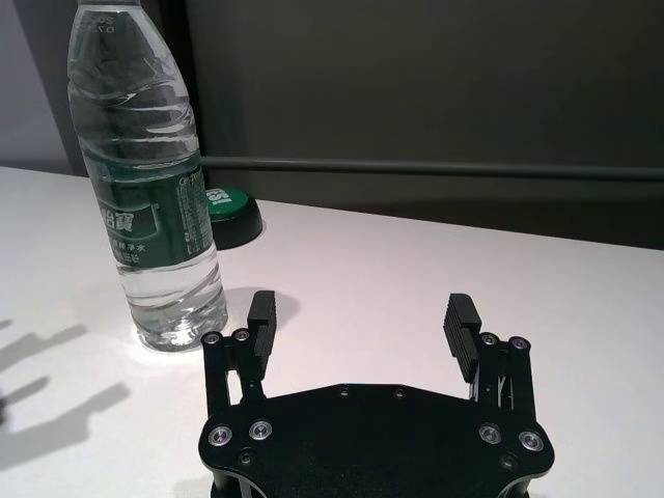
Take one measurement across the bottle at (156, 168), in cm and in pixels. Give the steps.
Actual size: about 5.4 cm
Edges: (93, 185), (198, 157)
Apparent size = sqrt((198 - 93)^2 + (185 - 157)^2) = 109 px
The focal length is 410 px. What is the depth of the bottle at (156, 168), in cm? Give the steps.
Depth = focal length * actual size / apparent size = 410 * 5.4 / 109 = 20.3 cm
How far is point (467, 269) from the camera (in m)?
0.360
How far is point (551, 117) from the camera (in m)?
0.772
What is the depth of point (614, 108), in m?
0.745
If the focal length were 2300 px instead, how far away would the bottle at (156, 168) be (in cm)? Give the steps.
Depth = focal length * actual size / apparent size = 2300 * 5.4 / 109 = 113.9 cm
